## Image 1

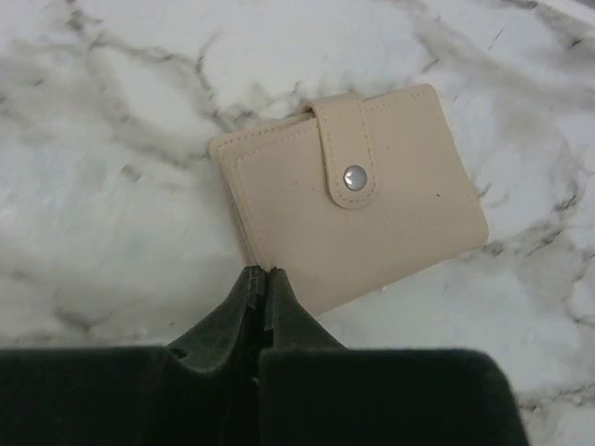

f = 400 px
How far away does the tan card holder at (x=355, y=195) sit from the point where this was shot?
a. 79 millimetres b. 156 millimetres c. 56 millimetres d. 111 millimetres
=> b.
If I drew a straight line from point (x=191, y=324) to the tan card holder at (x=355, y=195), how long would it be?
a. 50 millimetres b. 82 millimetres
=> b.
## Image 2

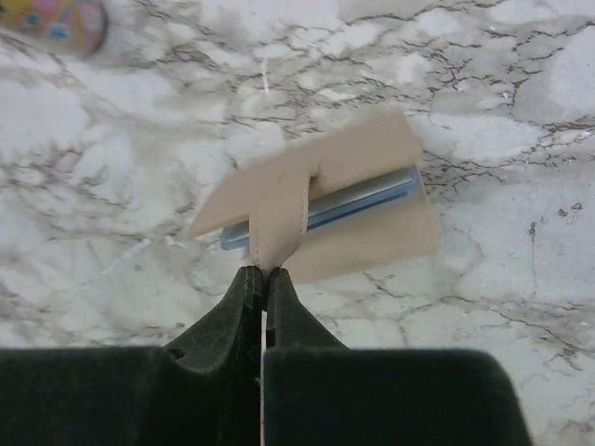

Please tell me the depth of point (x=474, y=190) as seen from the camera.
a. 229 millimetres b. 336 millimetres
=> a.
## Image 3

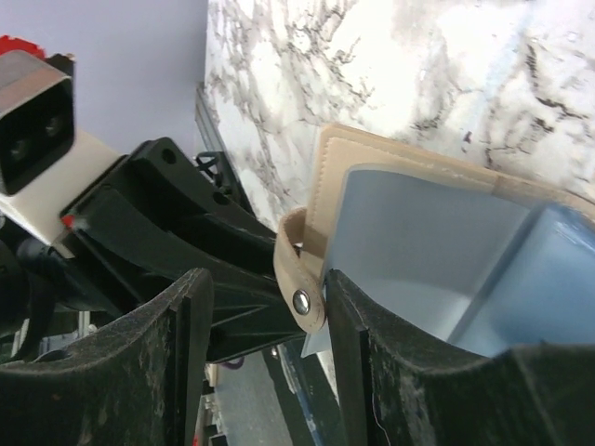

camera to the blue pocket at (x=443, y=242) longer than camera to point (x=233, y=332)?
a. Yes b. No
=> b.
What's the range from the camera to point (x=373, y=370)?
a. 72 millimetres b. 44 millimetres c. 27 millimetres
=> a.
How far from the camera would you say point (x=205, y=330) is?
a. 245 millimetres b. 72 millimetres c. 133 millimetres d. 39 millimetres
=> c.
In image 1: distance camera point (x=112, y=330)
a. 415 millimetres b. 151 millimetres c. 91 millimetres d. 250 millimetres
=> b.
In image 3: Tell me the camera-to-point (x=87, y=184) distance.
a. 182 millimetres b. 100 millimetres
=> a.
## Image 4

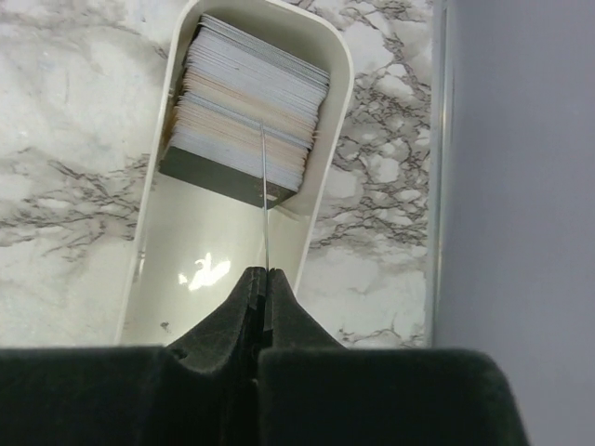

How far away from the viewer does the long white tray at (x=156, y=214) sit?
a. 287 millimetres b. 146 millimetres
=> a.
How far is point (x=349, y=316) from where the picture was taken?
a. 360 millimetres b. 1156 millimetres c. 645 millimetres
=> a.
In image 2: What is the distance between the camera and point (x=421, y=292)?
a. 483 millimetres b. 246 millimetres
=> b.
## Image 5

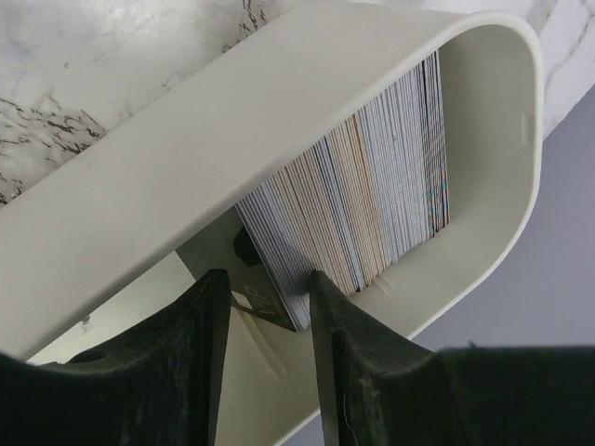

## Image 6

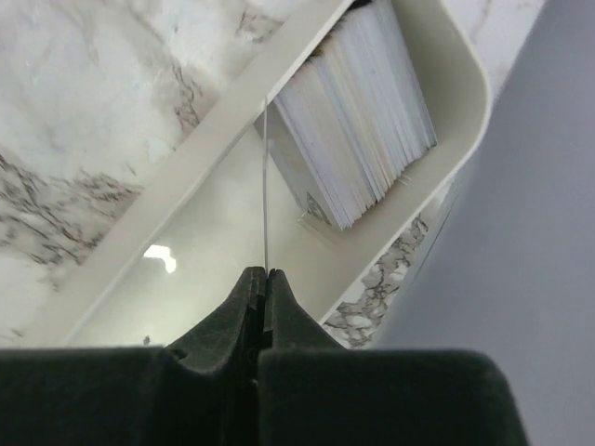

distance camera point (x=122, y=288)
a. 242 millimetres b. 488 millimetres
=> a.
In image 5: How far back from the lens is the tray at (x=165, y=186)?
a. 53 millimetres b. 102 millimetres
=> b.
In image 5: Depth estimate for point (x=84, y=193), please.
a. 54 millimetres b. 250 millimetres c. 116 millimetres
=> c.
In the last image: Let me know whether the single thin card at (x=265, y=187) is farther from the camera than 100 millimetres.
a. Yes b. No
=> a.
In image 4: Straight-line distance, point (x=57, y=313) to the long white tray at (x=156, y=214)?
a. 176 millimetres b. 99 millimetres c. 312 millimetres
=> b.
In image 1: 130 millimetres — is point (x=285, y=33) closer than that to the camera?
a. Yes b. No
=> b.
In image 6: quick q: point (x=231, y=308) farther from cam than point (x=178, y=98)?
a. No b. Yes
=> a.
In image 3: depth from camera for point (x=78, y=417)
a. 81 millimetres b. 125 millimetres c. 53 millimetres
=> c.
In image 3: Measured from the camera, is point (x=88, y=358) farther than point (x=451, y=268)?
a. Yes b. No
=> b.
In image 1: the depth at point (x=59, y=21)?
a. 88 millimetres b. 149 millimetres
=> b.
